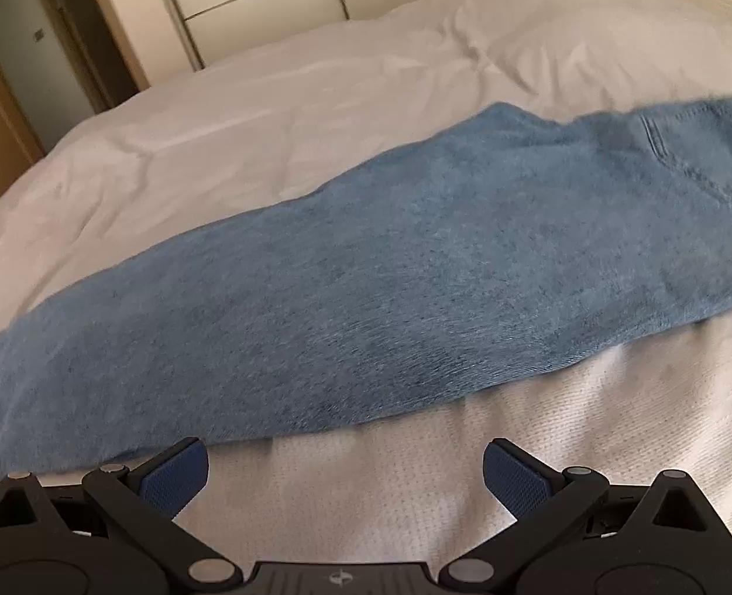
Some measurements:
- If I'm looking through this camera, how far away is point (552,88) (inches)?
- 17.8 in
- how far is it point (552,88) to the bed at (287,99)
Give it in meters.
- 0.404 m
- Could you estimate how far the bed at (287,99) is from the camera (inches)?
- 25.6 in
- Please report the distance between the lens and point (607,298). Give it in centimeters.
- 19.4 cm
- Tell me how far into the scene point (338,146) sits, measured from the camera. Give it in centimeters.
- 47.3 cm
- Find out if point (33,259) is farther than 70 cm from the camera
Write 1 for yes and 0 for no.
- 0
